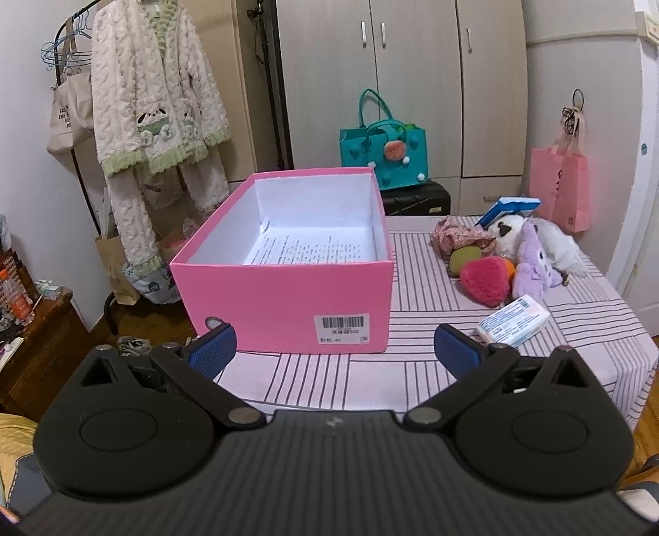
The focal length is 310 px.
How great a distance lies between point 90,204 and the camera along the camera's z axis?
1.087 meters

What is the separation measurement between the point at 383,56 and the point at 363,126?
0.292m

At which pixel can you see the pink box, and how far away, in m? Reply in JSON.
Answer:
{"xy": [288, 297], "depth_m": 0.264}

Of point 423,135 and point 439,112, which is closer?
point 423,135

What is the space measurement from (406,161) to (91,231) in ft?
4.681

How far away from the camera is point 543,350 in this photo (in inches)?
10.63

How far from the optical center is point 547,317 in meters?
0.276

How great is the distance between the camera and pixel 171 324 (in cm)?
131.1

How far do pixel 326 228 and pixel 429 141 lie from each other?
83.4cm

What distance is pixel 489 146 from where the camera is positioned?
3.802 feet

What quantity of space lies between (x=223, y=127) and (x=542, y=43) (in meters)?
1.381

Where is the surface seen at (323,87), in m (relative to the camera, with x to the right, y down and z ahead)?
(-0.033, -0.616, 1.015)

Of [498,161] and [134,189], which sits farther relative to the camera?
[498,161]

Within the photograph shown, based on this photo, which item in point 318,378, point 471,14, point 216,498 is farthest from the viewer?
point 471,14

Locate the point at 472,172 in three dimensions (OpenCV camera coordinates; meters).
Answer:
(0.611, -0.360, 1.219)

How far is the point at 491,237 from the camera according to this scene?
38.3 cm

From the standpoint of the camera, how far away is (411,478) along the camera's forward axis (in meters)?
0.042

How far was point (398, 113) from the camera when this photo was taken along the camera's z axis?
3.545 ft

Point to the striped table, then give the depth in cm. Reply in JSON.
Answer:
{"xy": [330, 379], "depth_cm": 27.7}
